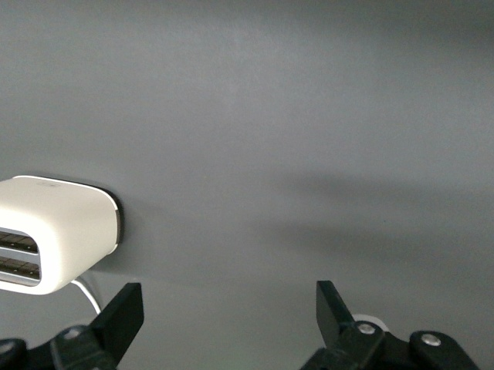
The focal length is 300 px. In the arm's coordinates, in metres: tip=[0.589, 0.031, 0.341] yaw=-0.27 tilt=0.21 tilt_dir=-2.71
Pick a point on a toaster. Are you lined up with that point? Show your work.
Toaster: at (54, 243)
Where the gripper would land: (276, 179)
Offset right in the image ≈ -0.298 m
Offset up in the image ≈ -0.064 m
Image right, in the arm's axes = (cos(yaw), sin(yaw)) = (cos(-0.27), sin(-0.27)) = (0.964, -0.267)
Image up, in the arm's axes = (-sin(yaw), cos(yaw)) = (0.267, 0.964)
Move = offset right × image right + offset up × image up = -0.298 × (0.964, -0.267) + (-0.064) × (0.267, 0.964) = (-0.304, 0.018) m
Goal = tip + move = (0.589, 0.031) + (-0.304, 0.018) = (0.285, 0.049) m
Distance to move = √((-0.304)² + 0.018²) = 0.305 m
Lined up (within 0.02 m)? 0.305 ≥ 0.02, so no
